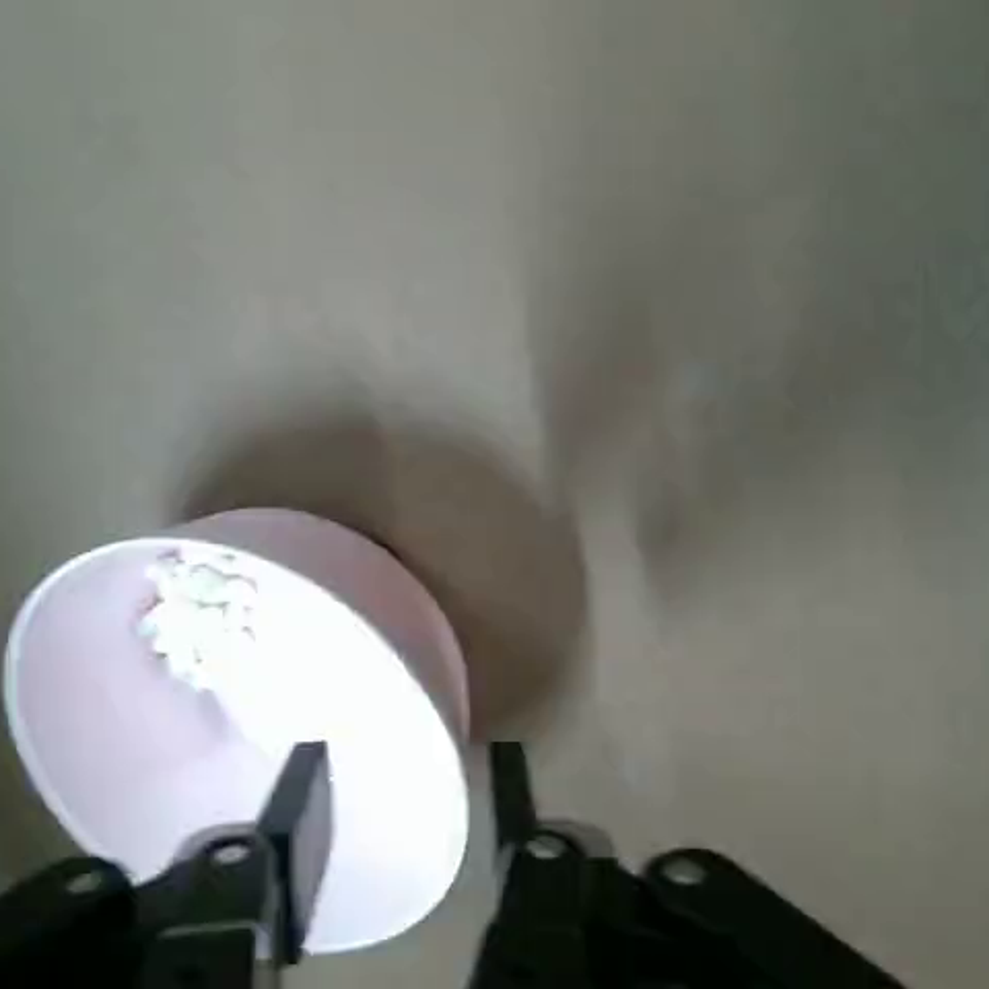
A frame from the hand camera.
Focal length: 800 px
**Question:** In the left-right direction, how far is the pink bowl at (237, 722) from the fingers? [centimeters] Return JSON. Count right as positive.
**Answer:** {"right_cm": -5.4}

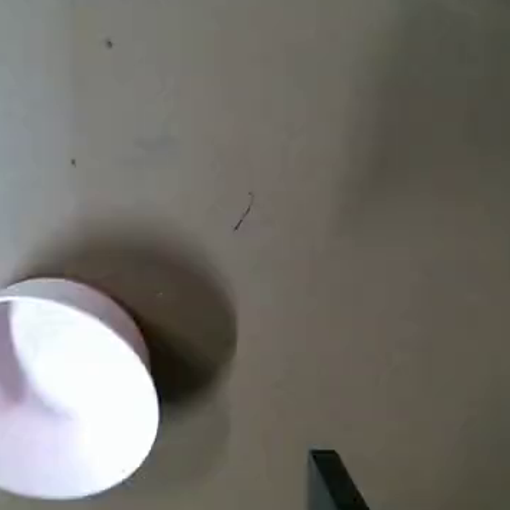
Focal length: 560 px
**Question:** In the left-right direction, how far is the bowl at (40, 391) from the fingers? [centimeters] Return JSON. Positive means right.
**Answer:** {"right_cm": -7.4}

